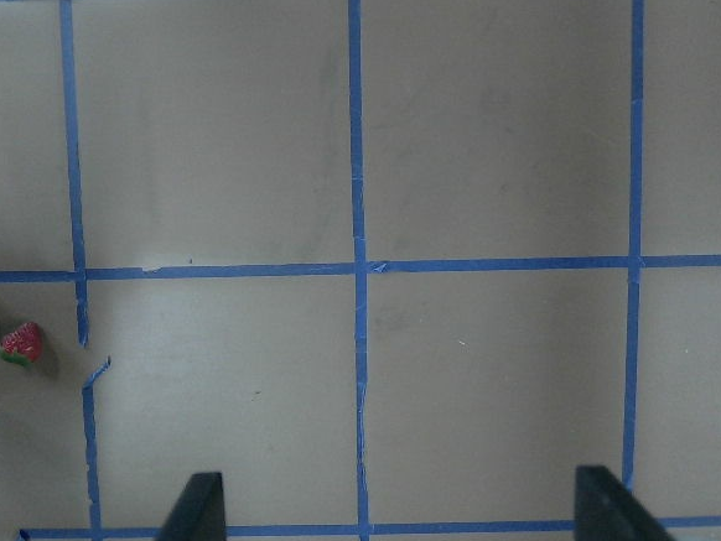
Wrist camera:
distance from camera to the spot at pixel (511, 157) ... 0.49m
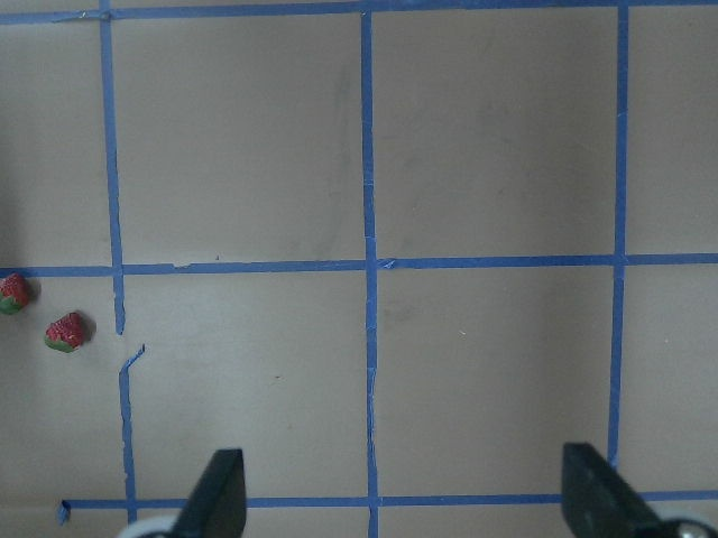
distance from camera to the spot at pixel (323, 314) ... 0.50m
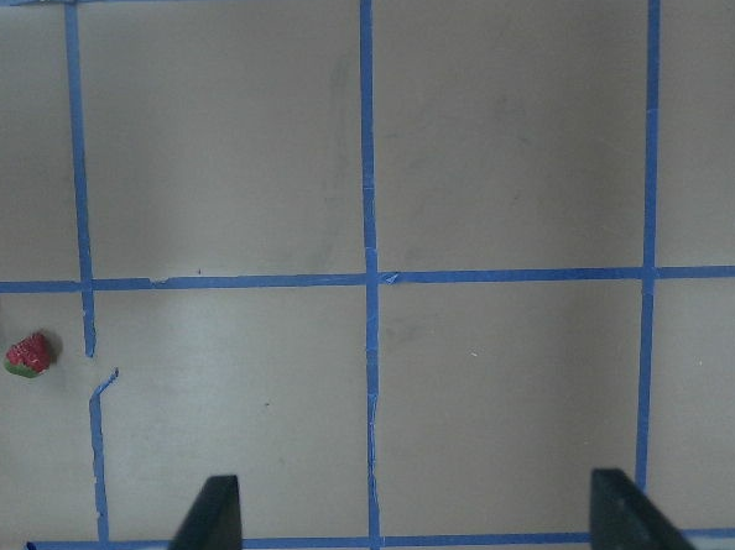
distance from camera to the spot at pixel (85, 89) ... 0.47m
